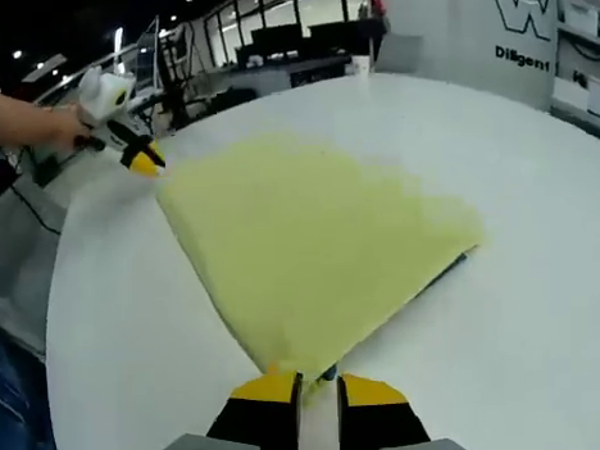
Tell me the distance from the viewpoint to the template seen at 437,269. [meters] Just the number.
0.167
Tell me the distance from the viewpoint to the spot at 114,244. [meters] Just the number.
0.291
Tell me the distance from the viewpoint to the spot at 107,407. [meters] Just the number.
0.128
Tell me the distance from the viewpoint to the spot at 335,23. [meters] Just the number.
2.803
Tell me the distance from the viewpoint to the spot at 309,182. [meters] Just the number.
0.299
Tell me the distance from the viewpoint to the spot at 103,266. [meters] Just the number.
0.261
